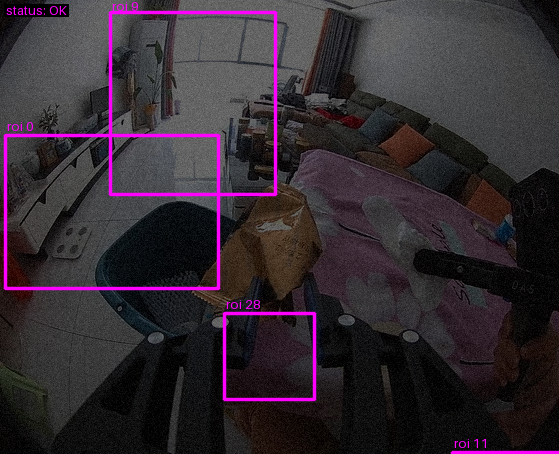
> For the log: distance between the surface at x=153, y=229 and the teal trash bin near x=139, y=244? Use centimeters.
around 3.2 cm
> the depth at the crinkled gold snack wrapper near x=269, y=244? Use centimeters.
around 12.6 cm
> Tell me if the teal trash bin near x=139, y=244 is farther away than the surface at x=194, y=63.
no
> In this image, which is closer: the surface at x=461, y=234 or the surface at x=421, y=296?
the surface at x=421, y=296
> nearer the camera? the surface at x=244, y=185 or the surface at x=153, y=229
the surface at x=153, y=229
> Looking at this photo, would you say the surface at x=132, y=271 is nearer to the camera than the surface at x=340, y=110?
yes
